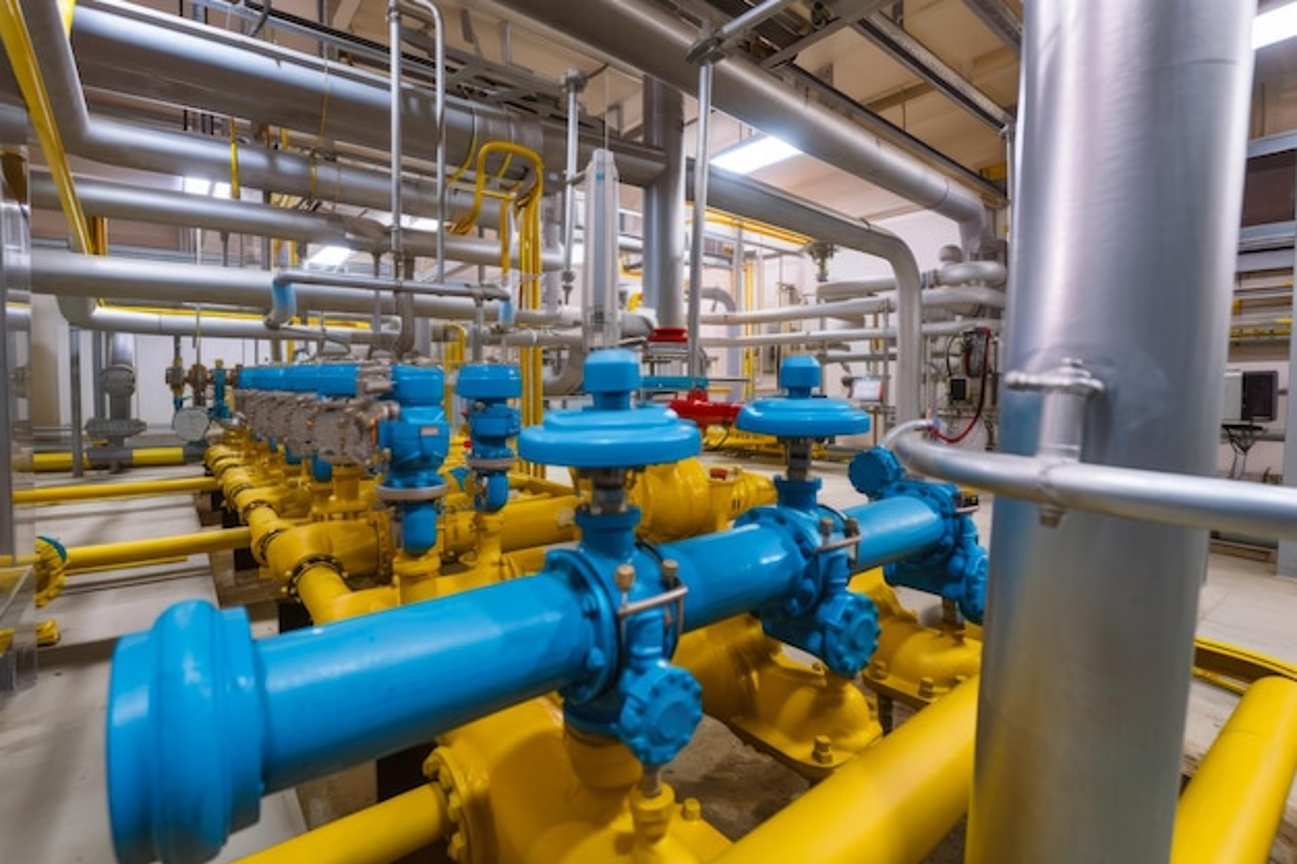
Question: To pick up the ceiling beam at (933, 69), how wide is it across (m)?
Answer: 0.14

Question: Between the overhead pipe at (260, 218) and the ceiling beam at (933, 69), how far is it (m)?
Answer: 3.83

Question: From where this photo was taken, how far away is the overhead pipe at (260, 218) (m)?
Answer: 3.94

